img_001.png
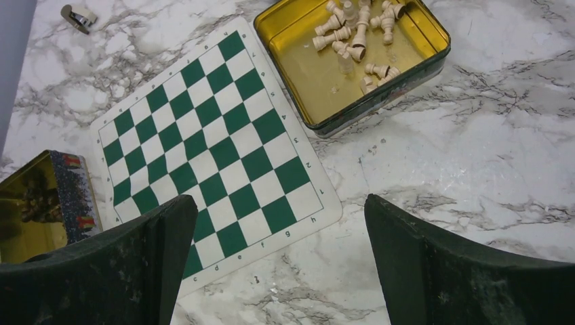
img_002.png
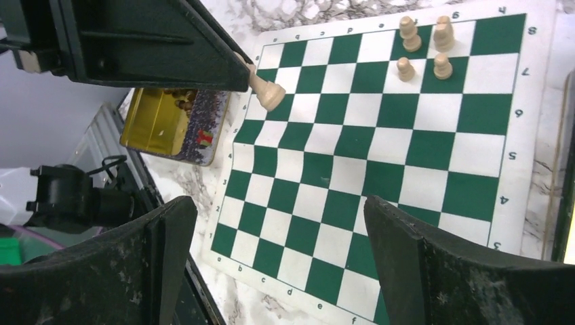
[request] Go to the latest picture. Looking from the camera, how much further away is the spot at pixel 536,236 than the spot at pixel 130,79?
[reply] The spot at pixel 536,236 is 7.0 cm farther back.
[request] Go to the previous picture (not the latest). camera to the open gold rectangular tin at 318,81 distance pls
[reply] Estimated at 38.2 cm.
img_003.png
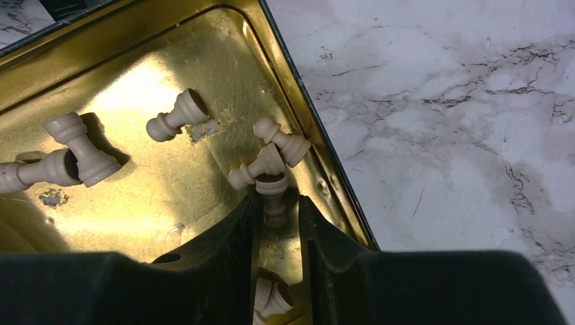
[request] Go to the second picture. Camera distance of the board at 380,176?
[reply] The camera is 29.1 cm from the board at 380,176.
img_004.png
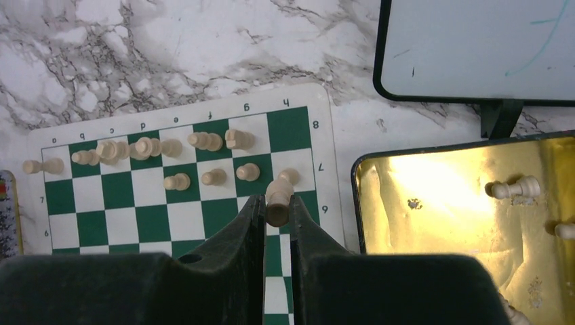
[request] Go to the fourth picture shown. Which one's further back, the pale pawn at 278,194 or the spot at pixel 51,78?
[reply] The spot at pixel 51,78.
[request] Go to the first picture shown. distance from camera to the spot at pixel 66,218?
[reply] Looks like 42.3 cm.
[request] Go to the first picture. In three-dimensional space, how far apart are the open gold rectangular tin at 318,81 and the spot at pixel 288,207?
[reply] Somewhere around 16.6 cm.
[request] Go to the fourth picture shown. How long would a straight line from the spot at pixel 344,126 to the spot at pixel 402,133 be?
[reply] It comes to 4.8 cm.
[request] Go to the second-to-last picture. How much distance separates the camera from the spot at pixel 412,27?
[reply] About 15.7 cm.
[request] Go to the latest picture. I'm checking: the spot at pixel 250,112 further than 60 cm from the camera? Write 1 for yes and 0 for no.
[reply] 0
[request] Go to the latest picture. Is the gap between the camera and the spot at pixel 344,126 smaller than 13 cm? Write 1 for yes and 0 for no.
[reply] 0
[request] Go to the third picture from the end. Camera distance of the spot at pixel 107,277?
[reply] Looks like 7.8 cm.
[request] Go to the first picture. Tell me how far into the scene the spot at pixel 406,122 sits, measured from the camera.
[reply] Maybe 34.2 cm.
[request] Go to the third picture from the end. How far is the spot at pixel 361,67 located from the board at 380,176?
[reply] Close to 12.7 cm.
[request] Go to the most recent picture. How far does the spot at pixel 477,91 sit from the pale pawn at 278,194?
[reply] Just about 16.3 cm.
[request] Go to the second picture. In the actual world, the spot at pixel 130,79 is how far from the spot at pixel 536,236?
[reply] ~29.2 cm
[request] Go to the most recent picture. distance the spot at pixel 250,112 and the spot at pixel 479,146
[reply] I get 18.1 cm.
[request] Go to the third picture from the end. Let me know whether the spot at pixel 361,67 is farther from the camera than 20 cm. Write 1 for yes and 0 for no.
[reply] 1
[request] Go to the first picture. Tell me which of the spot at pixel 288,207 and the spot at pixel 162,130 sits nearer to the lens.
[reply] It's the spot at pixel 288,207.
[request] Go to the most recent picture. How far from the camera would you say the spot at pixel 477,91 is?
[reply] The depth is 20.4 cm.
